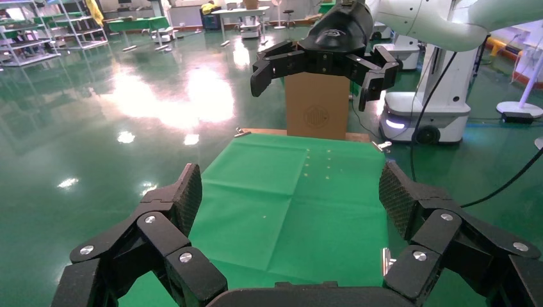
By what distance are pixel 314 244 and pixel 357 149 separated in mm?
537

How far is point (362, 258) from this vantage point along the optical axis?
28.37 inches

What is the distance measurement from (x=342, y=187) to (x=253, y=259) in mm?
412

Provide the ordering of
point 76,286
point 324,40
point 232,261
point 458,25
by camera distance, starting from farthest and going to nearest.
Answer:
point 232,261 → point 458,25 → point 324,40 → point 76,286

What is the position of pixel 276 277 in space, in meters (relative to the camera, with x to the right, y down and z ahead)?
(0.012, 0.293, 0.675)

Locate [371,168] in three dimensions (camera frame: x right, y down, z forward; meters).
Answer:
(0.375, 0.044, 1.054)

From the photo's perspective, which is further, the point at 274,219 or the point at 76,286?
the point at 274,219

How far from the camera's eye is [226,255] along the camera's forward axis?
0.725 meters

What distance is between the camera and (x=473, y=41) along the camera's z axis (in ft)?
1.752

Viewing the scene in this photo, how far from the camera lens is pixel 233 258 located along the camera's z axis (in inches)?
28.27

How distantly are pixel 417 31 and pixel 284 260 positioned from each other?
0.597m

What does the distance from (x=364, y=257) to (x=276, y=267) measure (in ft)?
0.763

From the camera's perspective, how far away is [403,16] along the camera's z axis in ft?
1.705

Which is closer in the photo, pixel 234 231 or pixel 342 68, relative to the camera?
pixel 342 68

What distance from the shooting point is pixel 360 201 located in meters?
0.902

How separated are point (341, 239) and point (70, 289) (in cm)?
76.3

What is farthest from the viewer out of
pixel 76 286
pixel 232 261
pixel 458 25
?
pixel 232 261

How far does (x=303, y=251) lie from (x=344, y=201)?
245 mm

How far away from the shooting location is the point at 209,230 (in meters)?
0.795

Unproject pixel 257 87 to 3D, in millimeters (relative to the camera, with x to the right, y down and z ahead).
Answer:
(-16, -76, 304)

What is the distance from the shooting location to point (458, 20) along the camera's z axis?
52.0 cm

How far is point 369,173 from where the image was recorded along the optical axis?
102.4 centimetres

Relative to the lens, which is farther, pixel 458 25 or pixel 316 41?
pixel 458 25
